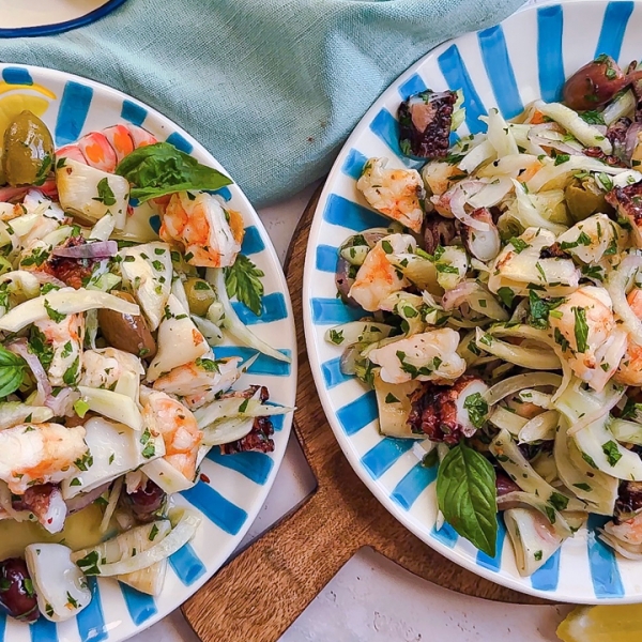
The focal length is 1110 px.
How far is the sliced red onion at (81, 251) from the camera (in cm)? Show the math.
Edge pixels: (52, 253), (118, 248)
Physical span ~ 2.7 cm
Span in pixels = sqrt((118 - 52)**2 + (253 - 248)**2) = 66 px
Distance = focal length * physical span / span in pixels = 1110 * 2.7 / 66 = 45.4 cm
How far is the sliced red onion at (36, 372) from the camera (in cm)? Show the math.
Edge pixels: (16, 339), (48, 398)
Physical span ~ 2.7 cm
Span in pixels = sqrt((48 - 16)**2 + (398 - 339)**2) = 67 px
Distance = focal length * physical span / span in pixels = 1110 * 2.7 / 67 = 44.7 cm
